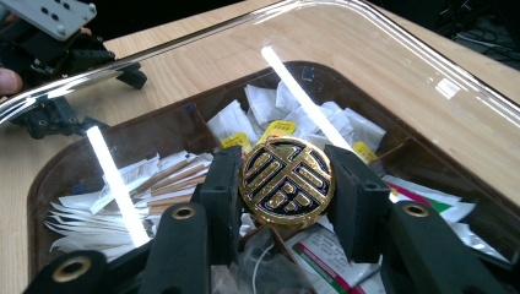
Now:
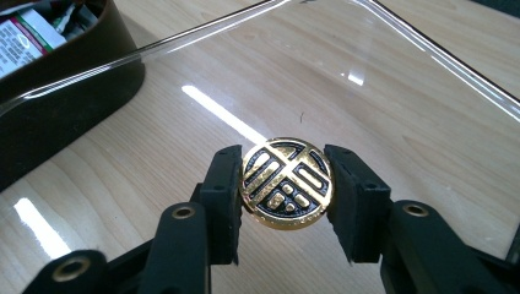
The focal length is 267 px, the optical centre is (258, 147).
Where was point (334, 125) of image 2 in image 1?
out of view
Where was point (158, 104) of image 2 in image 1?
out of view
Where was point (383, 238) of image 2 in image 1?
on the gripper
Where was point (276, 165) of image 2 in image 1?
moved
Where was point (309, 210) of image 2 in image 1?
moved
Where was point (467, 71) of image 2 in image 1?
out of view
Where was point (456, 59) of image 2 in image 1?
out of view
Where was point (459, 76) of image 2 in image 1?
out of view
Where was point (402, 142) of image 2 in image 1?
out of view
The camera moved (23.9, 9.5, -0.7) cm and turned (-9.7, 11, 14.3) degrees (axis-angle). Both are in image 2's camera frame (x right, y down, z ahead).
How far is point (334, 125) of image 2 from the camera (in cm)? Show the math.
Match in image 1: out of view, so can't triangulate
Depth ≈ 19.8 cm
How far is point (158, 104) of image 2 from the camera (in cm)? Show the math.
Match in image 1: out of view, so can't triangulate
Depth ≈ 21.0 cm
